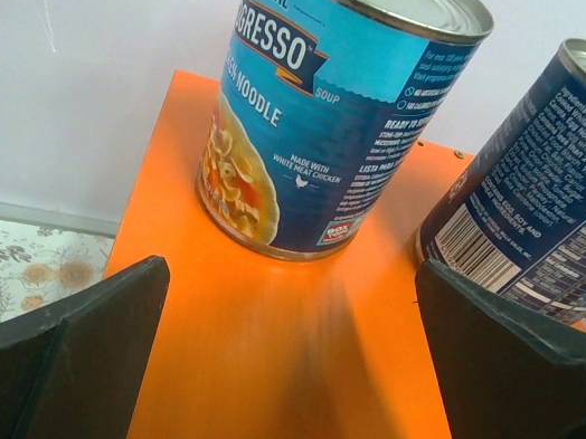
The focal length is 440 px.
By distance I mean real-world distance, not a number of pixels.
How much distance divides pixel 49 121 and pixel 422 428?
1.604ft

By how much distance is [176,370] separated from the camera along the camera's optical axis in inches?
5.68

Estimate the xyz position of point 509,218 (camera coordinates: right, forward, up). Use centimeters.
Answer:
(8.7, 17.3, 0.0)

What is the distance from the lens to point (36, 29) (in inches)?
15.94

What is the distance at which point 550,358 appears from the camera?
0.07 meters

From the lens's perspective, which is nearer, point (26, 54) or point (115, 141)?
point (26, 54)

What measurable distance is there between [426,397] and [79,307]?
0.13 metres

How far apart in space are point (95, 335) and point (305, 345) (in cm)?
8.5

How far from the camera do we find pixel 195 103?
0.817 ft

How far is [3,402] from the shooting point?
0.07 m

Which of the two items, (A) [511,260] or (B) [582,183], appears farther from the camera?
(A) [511,260]

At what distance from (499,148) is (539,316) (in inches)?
4.19

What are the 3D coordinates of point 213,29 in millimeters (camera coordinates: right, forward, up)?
(-76, 412, 181)

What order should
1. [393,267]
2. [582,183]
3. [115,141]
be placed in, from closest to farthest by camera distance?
[582,183] → [393,267] → [115,141]

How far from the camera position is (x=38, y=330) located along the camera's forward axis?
0.281 feet

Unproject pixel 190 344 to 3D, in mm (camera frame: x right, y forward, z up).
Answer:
(-36, 152, -44)

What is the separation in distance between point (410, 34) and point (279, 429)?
128mm

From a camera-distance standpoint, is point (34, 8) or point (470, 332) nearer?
point (470, 332)

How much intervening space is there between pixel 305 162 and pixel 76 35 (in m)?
0.37

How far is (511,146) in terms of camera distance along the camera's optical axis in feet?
0.57

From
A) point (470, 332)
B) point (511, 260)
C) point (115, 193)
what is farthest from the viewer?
point (115, 193)

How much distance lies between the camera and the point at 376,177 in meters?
0.17

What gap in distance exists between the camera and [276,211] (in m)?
0.17
